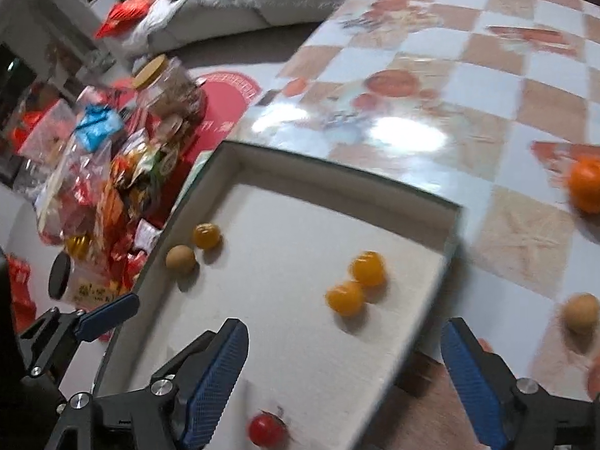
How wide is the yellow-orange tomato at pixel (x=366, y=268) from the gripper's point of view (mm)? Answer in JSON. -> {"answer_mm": 21}
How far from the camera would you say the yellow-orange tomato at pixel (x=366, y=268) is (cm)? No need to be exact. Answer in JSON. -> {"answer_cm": 19}
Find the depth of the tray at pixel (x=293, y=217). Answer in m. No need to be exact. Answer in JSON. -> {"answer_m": 0.24}
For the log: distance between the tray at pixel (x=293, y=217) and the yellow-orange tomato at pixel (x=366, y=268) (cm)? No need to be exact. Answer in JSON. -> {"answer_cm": 8}
